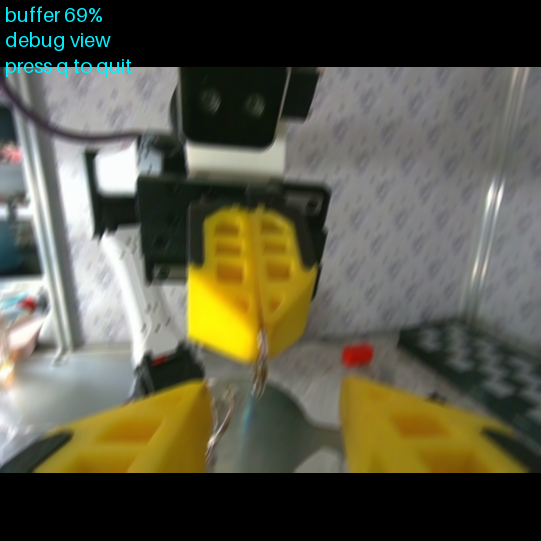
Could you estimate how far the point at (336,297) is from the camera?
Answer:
84.1 cm from the camera.
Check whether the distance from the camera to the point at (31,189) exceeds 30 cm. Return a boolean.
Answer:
true
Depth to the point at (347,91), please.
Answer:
Depth: 70.6 cm.
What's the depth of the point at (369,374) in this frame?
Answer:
Its depth is about 67.5 cm.
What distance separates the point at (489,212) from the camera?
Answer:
I'd estimate 82.6 cm.
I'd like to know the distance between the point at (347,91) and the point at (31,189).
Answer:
The distance is about 67.1 cm.
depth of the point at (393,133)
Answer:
I'd estimate 74.9 cm.
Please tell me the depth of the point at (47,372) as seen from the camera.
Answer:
Roughly 65.4 cm from the viewpoint.
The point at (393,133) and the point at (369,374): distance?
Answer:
approx 53.7 cm
